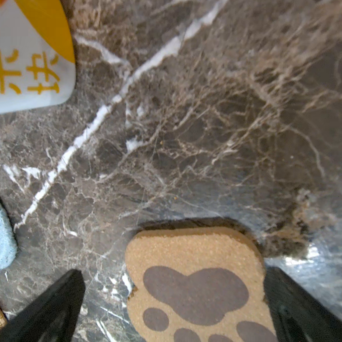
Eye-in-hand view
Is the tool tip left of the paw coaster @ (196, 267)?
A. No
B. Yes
B.
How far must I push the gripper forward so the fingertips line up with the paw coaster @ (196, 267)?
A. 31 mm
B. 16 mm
B.
